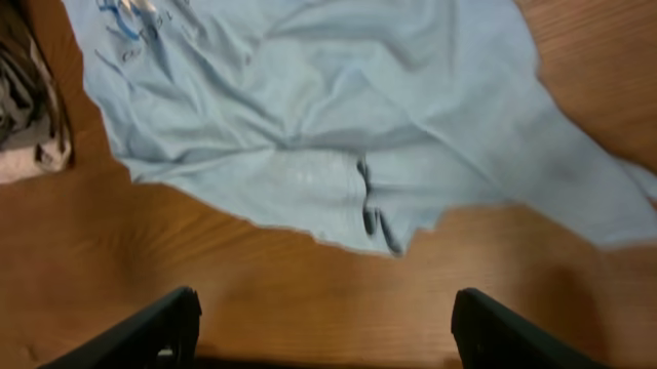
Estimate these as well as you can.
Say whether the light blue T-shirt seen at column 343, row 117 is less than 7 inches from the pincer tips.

No

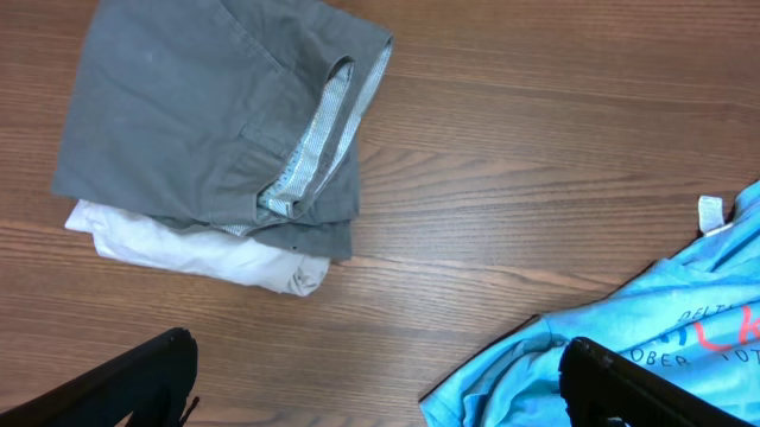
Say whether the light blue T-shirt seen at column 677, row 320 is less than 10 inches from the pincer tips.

No

